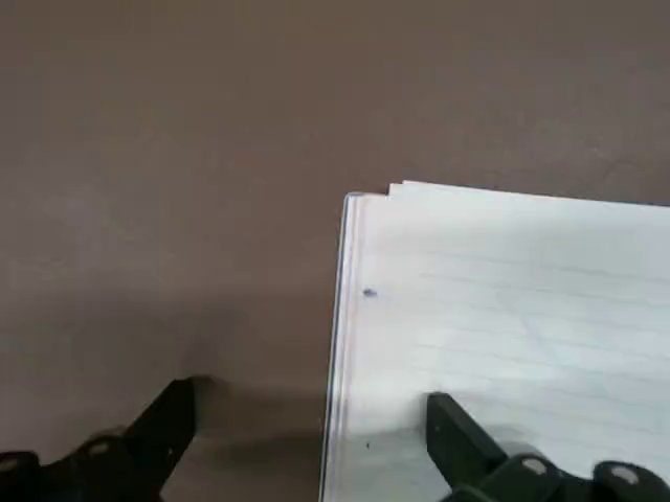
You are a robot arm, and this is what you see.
Could you estimate how far point (539, 94) is from the camera? Answer in a sentence.

Point (539, 94) lies at roughly 14.0 centimeters from the camera.

how far point (216, 398) from point (470, 477)
Answer in a sentence.

The straight-line distance between point (216, 398) and point (470, 477) is 10.1 centimeters.

Please compare point (470, 477) and point (434, 178) and say which is nearer to the camera. Answer in a sentence.

Comparing point (470, 477) and point (434, 178), the smaller distance from the camera belongs to point (470, 477).

Give an estimate of the distance between point (170, 27) and point (434, 178). Answer in a sentence.

From point (170, 27) to point (434, 178) it is 11.4 centimeters.

Where along the depth axis is point (216, 398), counting from the camera? Answer in a sentence.

The depth of point (216, 398) is 15.1 centimeters.

Estimate depth: point (551, 172). Answer in a sentence.

The range from the camera to point (551, 172) is 14.0 centimeters.

If I'm looking through this camera, how far away is point (108, 368)? Answer in a sentence.

Relative to the camera, point (108, 368) sits at a depth of 15.4 centimeters.

From point (551, 172), how far is point (108, 368)? Answer in a sentence.

The distance from point (551, 172) to point (108, 368) is 17.8 centimeters.

